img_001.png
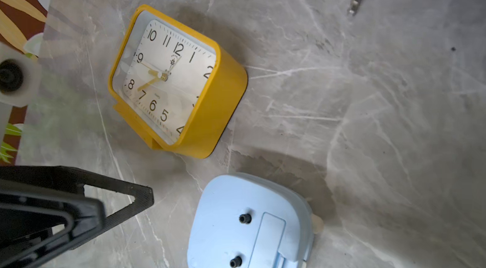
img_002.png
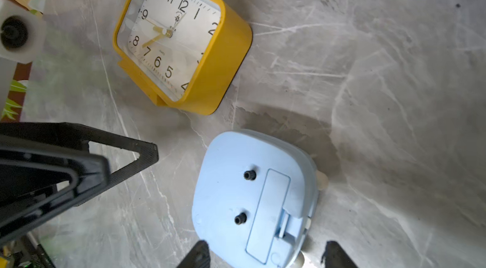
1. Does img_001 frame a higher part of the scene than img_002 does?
yes
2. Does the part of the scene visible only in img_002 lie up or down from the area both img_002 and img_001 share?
down
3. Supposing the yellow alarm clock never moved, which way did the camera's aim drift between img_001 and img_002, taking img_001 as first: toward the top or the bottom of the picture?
the bottom
